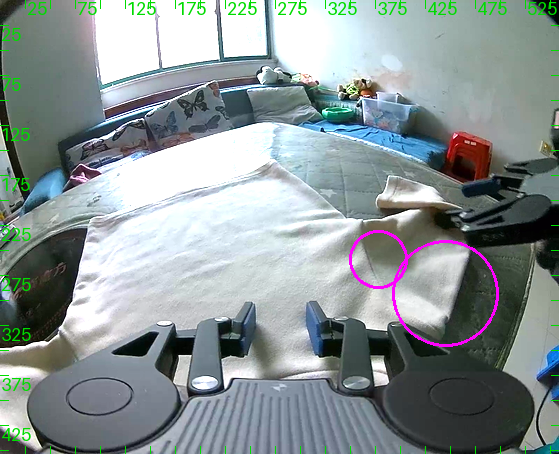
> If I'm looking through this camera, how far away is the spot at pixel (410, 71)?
About 1.51 metres.
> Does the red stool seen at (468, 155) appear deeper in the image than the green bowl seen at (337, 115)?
No.
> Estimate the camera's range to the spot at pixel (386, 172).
About 0.37 metres.
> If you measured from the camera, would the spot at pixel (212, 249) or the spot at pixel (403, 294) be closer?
The spot at pixel (403, 294).
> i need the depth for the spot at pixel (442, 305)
About 0.16 metres.
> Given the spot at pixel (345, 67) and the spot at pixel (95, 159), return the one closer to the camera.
The spot at pixel (95, 159).
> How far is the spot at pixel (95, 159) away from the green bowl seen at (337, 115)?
About 1.84 metres.
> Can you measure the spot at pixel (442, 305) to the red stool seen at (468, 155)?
About 1.65 metres.
